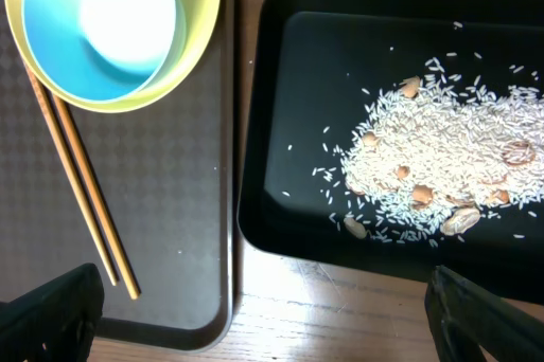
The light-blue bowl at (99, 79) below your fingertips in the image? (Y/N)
N

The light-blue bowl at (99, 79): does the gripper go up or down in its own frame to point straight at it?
up

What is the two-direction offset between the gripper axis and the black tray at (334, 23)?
right by 0.053 m / up by 0.064 m

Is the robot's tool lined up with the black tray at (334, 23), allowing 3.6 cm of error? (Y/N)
N

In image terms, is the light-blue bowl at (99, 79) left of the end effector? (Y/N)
Y

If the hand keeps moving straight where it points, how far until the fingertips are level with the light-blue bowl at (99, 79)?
~0.212 m

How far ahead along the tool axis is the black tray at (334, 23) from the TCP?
~0.202 m

